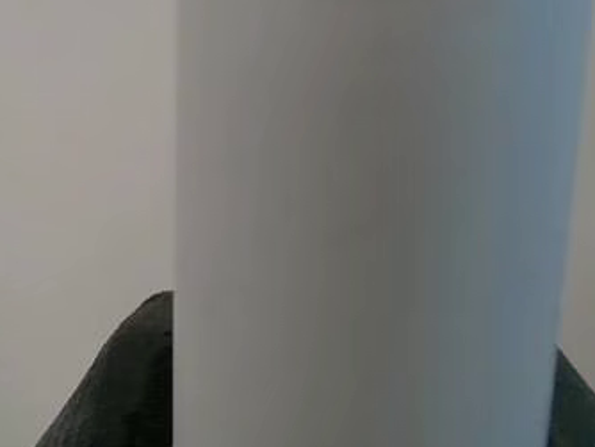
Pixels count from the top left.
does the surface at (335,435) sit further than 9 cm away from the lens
No.
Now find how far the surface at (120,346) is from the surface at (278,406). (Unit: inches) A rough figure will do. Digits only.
1
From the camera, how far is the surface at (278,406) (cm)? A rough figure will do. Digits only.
6
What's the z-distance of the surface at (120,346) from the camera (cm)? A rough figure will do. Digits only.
8
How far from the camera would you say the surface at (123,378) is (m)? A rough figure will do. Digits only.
0.07
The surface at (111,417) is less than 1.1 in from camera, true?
No.
